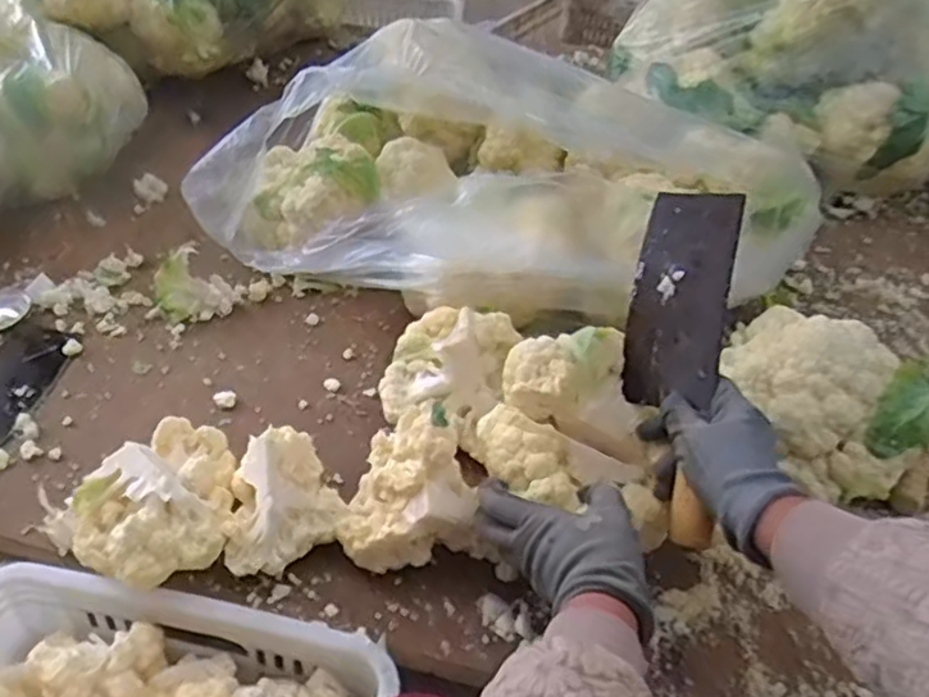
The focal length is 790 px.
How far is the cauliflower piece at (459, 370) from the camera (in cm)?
75.6
